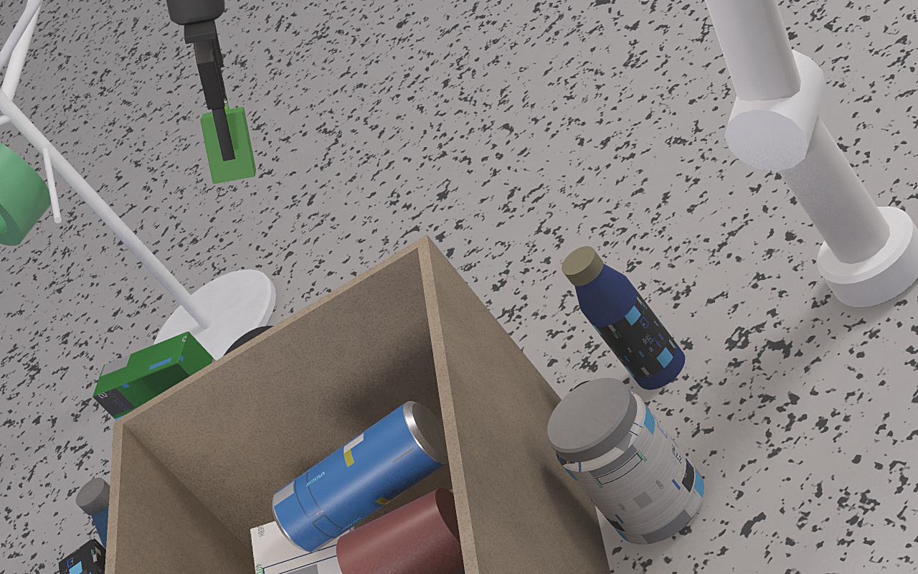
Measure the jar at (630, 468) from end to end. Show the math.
Physical size ≈ 12.8 cm
Edges: (570, 393), (679, 529)
Size in pixels = √((679 − 570)² + (529 − 393)²) = 174 px
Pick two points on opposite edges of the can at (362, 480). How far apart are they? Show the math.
Physical size ≈ 5.2 cm
Edges: (340, 447), (381, 507)
Size in pixels = √((381 − 340)² + (507 − 447)²) = 73 px
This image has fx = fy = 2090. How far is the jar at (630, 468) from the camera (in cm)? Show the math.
Depth = focal length × physical size ÷ size in pixels = 2090 × 12.8 ÷ 174 = 153.7 cm
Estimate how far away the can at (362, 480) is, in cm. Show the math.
Depth = focal length × physical size ÷ size in pixels = 2090 × 5.2 ÷ 73 = 148.9 cm
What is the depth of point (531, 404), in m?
1.608
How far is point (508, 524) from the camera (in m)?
1.392
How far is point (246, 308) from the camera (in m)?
2.107
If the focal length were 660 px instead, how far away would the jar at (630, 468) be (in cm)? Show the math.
Depth = focal length × physical size ÷ size in pixels = 660 × 12.8 ÷ 174 = 48.6 cm
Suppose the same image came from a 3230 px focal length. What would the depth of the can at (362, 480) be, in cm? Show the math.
Depth = focal length × physical size ÷ size in pixels = 3230 × 5.2 ÷ 73 = 230.1 cm
